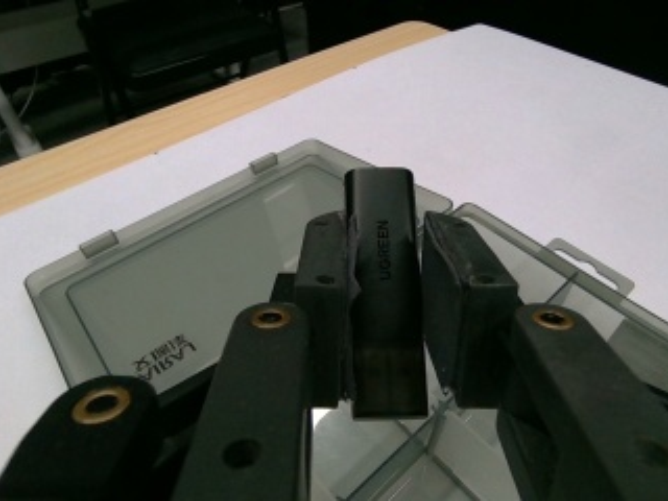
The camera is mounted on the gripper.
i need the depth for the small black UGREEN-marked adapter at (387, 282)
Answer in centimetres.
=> Roughly 10 centimetres
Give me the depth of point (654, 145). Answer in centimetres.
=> Roughly 34 centimetres
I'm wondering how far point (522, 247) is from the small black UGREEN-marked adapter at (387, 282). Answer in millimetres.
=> Roughly 140 millimetres
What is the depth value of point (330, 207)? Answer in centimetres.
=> Roughly 29 centimetres
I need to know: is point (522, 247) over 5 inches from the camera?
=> Yes
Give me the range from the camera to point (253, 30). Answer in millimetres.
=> Roughly 1119 millimetres
